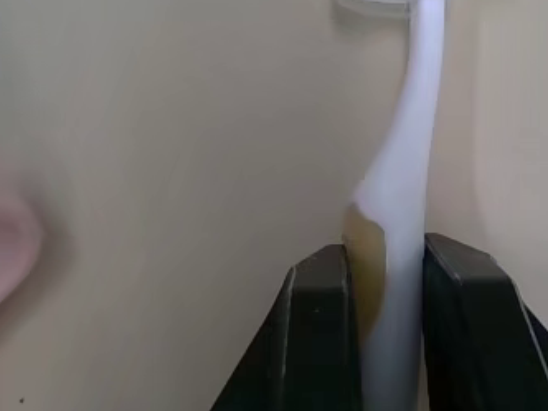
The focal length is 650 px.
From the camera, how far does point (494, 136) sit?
0.360 feet

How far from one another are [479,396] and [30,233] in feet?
0.285

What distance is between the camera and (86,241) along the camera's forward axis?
133 millimetres

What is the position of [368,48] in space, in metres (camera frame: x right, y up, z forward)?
(0.018, 0.030, 0.123)

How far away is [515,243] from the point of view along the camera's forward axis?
102 millimetres

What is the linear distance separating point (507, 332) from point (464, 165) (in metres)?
0.049

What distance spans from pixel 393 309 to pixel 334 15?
68 mm

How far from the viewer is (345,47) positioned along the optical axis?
0.124 meters

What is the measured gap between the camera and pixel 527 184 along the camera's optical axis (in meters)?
0.105

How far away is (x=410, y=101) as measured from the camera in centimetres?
9.7

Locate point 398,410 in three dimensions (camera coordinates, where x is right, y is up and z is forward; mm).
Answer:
(16, -26, 80)

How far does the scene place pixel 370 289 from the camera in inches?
3.28

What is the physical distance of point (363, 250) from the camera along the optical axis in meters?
0.085

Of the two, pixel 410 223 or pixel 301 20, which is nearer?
pixel 410 223

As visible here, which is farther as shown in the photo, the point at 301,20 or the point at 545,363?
the point at 301,20

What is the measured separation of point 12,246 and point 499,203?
0.084 meters

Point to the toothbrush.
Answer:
(405, 139)
